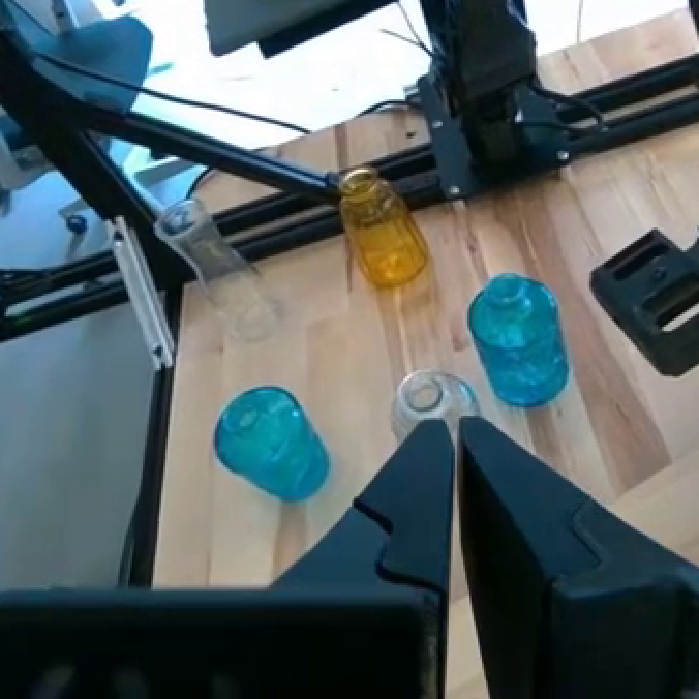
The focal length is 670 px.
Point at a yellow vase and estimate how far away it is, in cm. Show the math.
Pixel: (385, 238)
Opposite edges: (352, 173), (405, 280)
Apparent span = sqrt((405 - 352)^2 + (280 - 173)^2) = 119 px
True span ≈ 10.9 cm
Distance from the camera = focal length * true span / apparent span = 670 * 10.9 / 119 = 61.4 cm
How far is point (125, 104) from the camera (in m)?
0.590
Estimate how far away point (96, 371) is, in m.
1.954
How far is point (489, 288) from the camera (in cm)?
47.5
